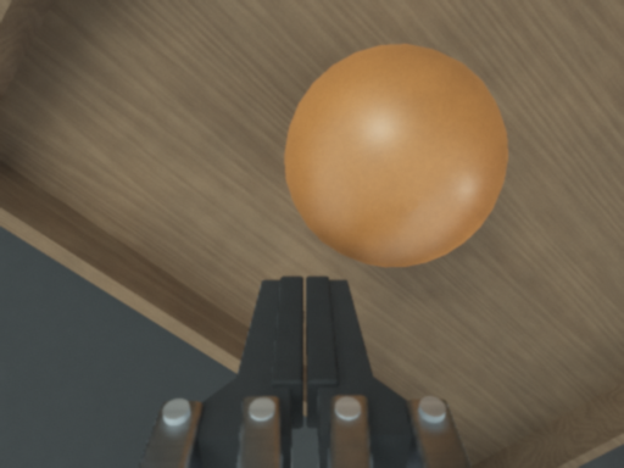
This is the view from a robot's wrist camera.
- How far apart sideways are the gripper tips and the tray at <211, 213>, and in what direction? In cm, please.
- My estimate is 3.4 cm left.
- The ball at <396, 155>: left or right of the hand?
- Right, as far as I can tell.
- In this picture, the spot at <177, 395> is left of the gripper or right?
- Hmm, left.
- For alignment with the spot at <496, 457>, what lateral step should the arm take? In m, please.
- Roughly 0.095 m right for the spot at <496, 457>.
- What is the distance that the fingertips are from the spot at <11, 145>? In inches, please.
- About 4.4 in straight-line.
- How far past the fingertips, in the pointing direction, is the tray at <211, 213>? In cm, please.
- About 4.1 cm along the axis.
